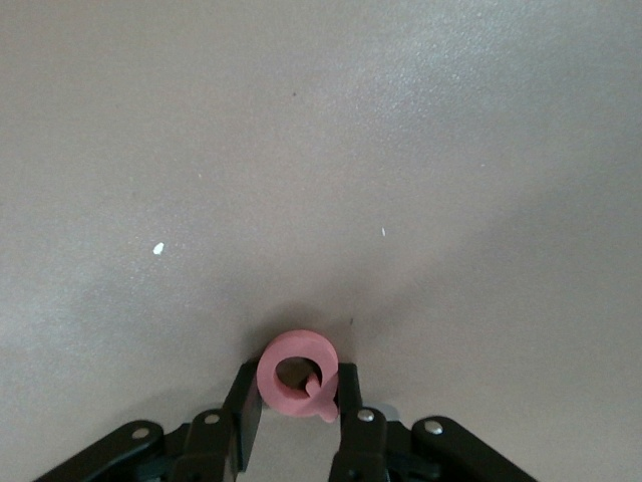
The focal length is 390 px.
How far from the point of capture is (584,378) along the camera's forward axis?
155 mm

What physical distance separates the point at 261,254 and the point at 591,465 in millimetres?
162

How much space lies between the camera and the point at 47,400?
160 millimetres

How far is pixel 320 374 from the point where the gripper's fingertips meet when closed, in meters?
0.016

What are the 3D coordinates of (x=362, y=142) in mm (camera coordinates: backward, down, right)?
(-146, -38, 15)

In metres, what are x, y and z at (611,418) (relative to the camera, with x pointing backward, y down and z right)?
(-0.157, 0.072, 0.118)

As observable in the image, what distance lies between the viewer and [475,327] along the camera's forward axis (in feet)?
0.504

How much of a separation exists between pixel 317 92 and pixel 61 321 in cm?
13.6

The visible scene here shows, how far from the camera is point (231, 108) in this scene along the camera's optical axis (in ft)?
0.475

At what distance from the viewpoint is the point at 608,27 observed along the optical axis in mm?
139

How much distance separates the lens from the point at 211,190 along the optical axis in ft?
0.488

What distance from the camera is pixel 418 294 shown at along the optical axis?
0.499 feet

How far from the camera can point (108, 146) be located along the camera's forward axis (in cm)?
14.7

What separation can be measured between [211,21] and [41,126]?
7.6 cm

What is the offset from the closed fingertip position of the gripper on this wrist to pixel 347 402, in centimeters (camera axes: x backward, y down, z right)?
(3.8, -0.8, 1.9)

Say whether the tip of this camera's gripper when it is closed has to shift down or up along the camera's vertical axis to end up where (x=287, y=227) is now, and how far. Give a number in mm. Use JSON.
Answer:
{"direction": "up", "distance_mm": 66}

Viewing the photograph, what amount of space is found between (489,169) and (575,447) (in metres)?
0.121

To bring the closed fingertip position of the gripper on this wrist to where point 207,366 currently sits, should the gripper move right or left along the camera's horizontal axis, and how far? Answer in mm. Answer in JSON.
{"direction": "left", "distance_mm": 36}

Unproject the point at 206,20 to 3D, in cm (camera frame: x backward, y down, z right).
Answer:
(-14.1, -8.1, -4.3)

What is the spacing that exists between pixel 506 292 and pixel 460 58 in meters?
0.090

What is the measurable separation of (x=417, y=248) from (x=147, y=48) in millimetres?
126

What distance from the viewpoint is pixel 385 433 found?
10.8 centimetres
